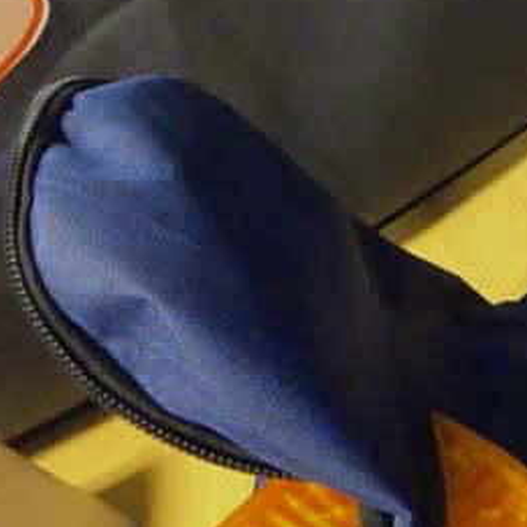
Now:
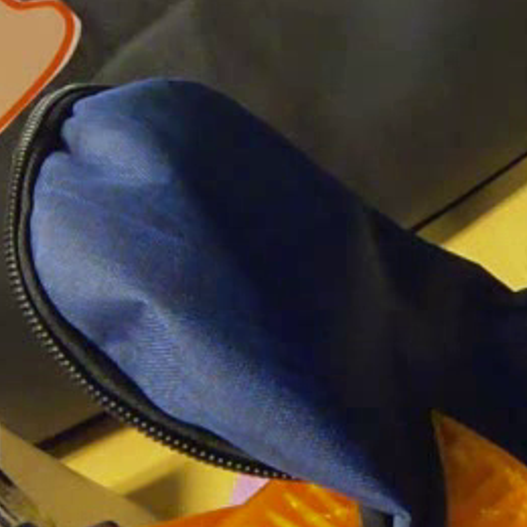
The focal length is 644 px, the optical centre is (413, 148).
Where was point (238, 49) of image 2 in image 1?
[209, 32]
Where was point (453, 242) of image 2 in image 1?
[429, 236]
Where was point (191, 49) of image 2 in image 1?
[161, 31]
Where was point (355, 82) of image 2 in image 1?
[328, 67]
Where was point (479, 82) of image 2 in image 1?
[454, 68]
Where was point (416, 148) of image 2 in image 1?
[389, 136]
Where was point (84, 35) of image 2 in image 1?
[52, 16]
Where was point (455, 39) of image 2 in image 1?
[429, 24]
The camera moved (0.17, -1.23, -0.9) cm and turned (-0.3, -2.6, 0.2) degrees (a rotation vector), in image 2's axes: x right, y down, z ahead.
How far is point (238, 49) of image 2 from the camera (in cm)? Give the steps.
Same point in image 1: (209, 32)
Lens distortion: too large to triangulate
Depth by eye ≈ 40.7 cm
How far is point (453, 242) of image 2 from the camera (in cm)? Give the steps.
Same point in image 1: (429, 236)
Lens distortion: too large to triangulate
Depth by eye ≈ 50.5 cm
